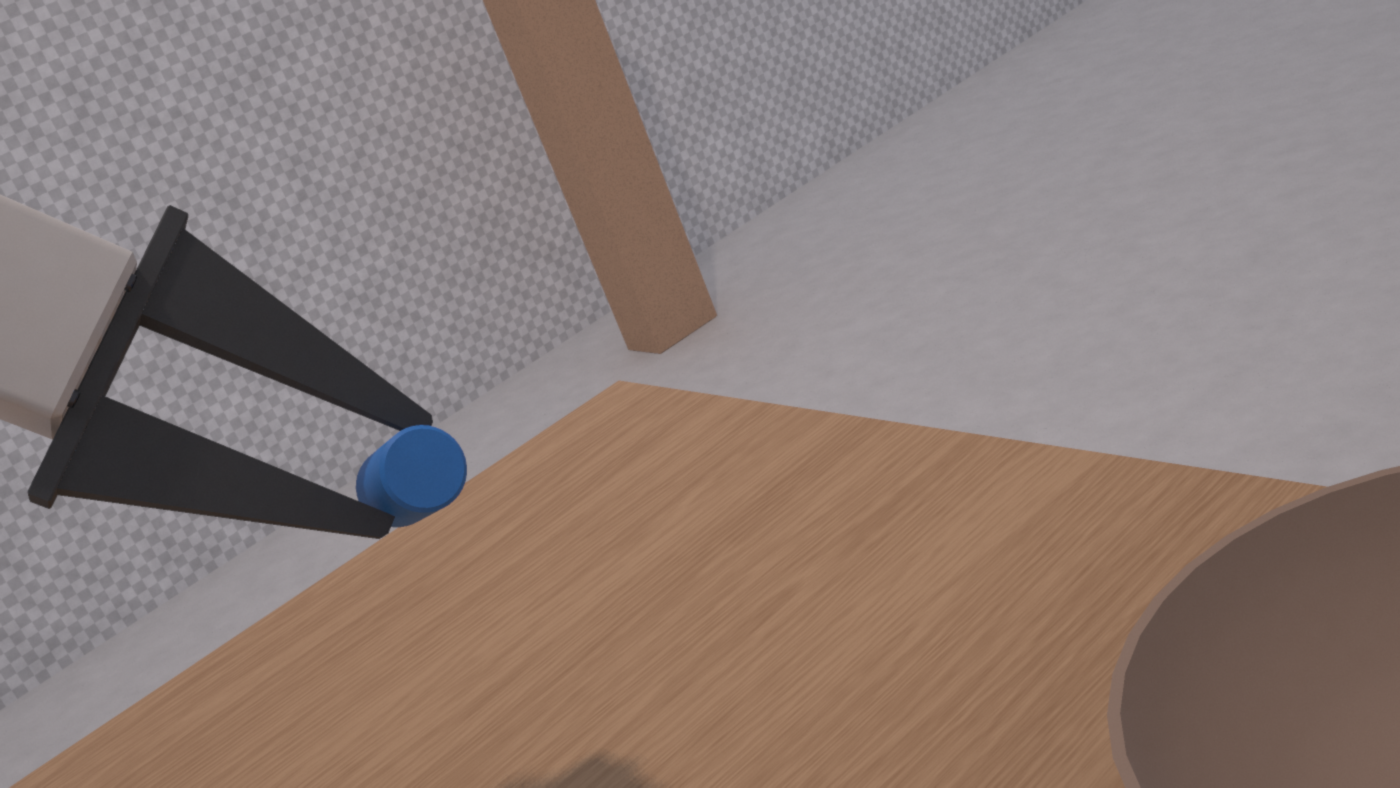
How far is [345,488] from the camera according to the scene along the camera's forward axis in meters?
3.45

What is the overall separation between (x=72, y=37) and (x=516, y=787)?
9.655 feet

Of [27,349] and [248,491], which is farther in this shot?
[248,491]

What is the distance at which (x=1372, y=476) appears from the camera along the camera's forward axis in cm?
38.1

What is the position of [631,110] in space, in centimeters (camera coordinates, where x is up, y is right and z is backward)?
(65.4, -15.8, -337.6)

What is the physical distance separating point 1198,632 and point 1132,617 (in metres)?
0.07

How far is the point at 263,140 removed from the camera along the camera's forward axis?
328.2 cm

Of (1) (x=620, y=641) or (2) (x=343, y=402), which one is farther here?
(1) (x=620, y=641)

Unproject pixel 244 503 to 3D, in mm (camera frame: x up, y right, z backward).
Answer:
(-30, -123, -395)

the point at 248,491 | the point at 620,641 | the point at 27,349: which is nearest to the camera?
the point at 27,349

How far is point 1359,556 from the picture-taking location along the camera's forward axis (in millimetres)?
380

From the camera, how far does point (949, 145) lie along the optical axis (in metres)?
4.17

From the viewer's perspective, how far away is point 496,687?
539 mm

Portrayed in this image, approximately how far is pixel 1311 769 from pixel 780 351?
2.89 meters

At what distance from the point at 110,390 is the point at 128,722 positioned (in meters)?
2.69

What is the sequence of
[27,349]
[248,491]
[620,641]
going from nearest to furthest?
[27,349]
[248,491]
[620,641]

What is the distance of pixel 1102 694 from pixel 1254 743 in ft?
0.21

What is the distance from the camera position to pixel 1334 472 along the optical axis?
2.08 m

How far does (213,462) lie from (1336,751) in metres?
0.30

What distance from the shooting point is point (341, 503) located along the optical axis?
1.334 ft

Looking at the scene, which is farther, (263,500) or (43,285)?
(263,500)

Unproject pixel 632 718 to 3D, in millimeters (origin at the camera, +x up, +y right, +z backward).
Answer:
(-109, -23, -489)

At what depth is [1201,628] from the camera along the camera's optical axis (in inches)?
14.52
